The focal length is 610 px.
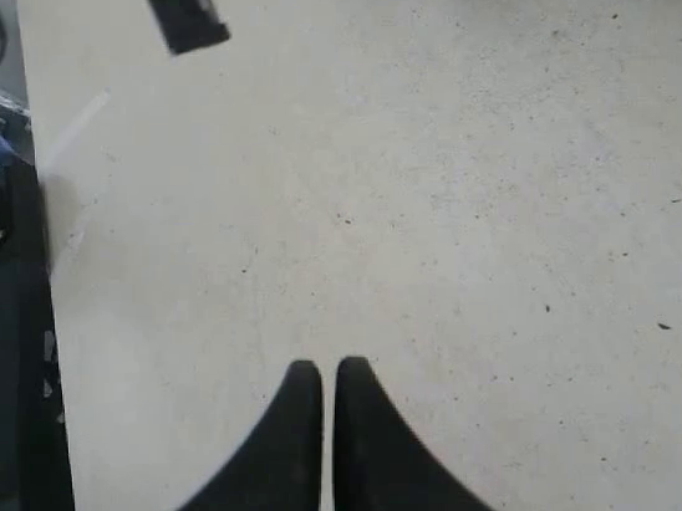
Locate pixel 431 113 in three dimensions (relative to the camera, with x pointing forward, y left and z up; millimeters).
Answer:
(320, -47, 74)

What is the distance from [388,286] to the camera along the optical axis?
30.1cm

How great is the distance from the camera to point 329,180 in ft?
1.137

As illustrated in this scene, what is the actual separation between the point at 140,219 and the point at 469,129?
252mm

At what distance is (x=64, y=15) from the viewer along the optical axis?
2.090ft

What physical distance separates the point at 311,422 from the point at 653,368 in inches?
7.04

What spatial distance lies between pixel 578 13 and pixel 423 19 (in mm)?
87

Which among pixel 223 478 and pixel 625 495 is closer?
pixel 223 478

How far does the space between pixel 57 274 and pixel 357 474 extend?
0.461 metres

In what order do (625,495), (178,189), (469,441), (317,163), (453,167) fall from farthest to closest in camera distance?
(178,189), (317,163), (453,167), (469,441), (625,495)

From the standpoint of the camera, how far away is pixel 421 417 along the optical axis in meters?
0.271

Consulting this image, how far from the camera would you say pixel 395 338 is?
0.290 meters

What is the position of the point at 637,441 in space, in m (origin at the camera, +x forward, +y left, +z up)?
(0.222, -0.104, -0.065)

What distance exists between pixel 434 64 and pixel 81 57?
1.313ft

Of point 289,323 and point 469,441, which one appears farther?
point 289,323

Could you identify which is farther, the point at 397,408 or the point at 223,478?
the point at 397,408

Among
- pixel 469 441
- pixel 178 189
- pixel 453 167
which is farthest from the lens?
pixel 178 189

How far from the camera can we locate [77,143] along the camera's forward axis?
531 mm

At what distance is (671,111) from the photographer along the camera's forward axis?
0.826 ft

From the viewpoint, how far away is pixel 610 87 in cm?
26.9

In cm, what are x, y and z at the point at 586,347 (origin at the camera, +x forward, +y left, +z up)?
(24.1, -9.5, -3.5)

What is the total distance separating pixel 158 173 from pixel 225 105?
0.072m

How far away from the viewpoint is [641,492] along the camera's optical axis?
217mm
